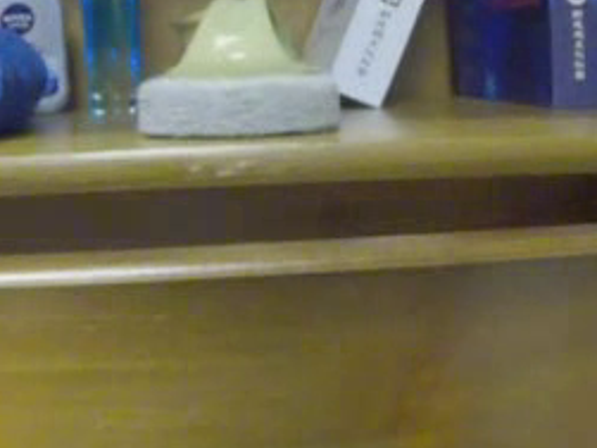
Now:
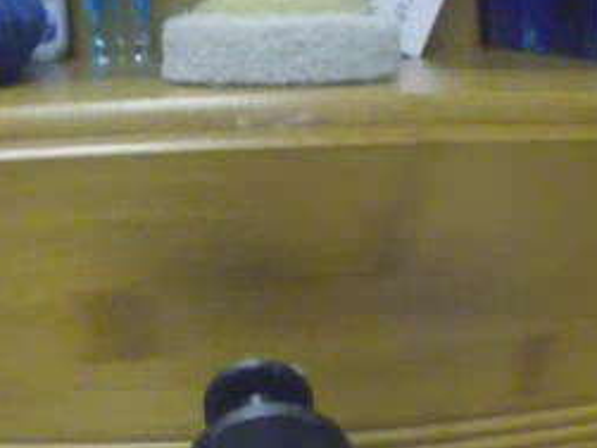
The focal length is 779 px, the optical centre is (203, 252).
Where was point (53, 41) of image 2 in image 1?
[55, 95]
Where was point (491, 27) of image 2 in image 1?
[459, 75]
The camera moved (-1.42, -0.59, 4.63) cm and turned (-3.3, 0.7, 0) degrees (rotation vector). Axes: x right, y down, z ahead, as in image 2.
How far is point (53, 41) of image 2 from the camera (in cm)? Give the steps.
Match in image 1: (55, 95)
Lens distortion: too large to triangulate
Estimated depth ≈ 45.7 cm
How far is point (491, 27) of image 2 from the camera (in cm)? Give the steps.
Match in image 1: (459, 75)
Lens distortion: too large to triangulate
Estimated depth ≈ 49.3 cm
